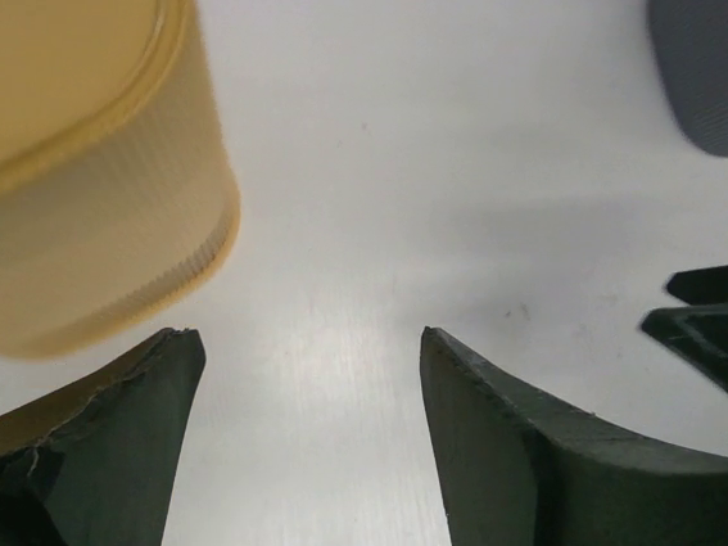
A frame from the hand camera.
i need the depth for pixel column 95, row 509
0.080 m

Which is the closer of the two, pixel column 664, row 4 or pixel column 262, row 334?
Pixel column 262, row 334

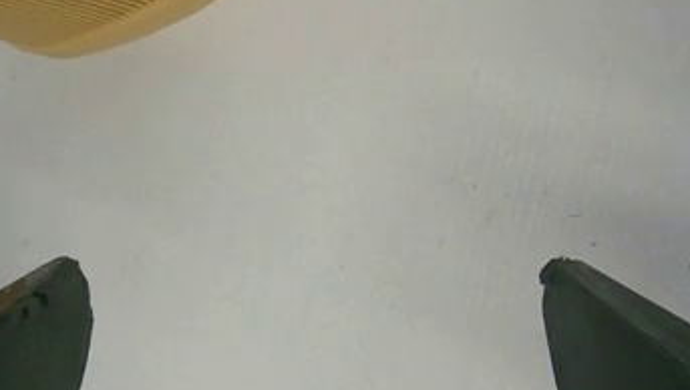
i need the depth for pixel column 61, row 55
0.475 m

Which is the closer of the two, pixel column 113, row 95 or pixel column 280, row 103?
Pixel column 280, row 103

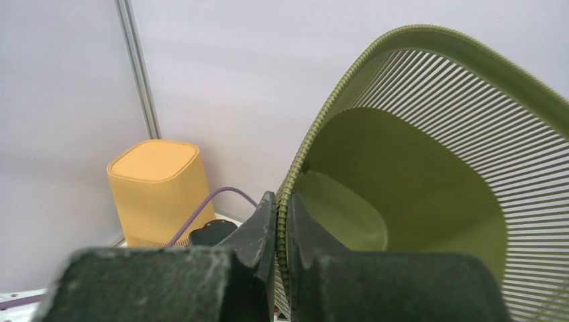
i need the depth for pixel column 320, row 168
0.268 m

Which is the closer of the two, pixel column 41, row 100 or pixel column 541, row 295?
Pixel column 541, row 295

